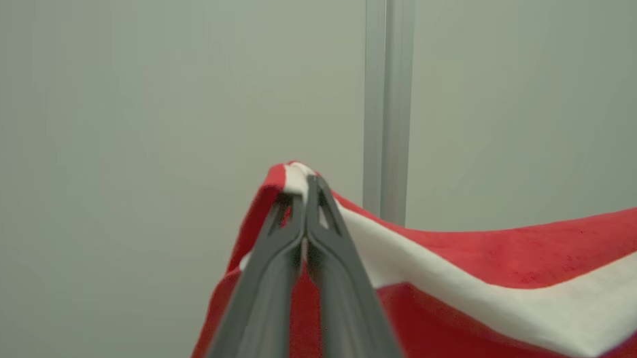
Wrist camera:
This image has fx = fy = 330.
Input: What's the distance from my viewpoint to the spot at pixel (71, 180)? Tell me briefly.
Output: Maybe 36.0 centimetres.
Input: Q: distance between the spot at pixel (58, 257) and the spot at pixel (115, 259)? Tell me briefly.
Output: roughly 6.5 centimetres
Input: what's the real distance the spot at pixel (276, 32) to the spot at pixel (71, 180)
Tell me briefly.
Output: Approximately 30.7 centimetres.
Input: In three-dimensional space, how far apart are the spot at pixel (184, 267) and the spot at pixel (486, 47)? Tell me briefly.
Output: It's about 54.3 centimetres.
